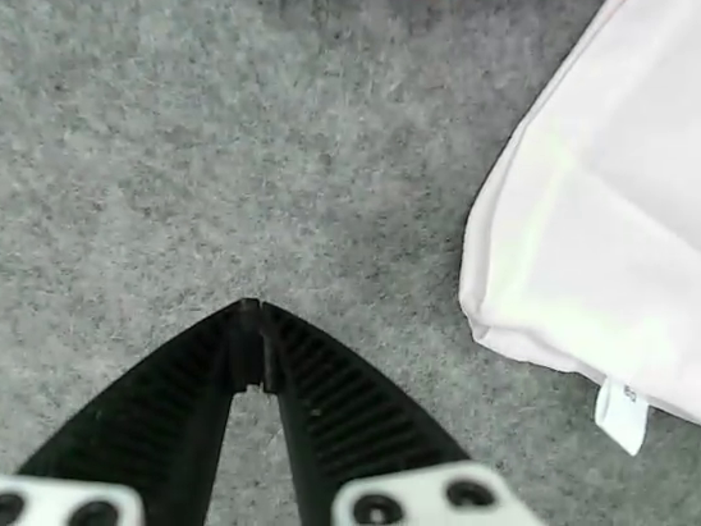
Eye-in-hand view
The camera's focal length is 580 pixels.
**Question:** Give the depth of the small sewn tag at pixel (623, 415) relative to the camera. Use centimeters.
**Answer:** 15.5

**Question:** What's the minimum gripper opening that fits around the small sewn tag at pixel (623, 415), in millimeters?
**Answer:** 17

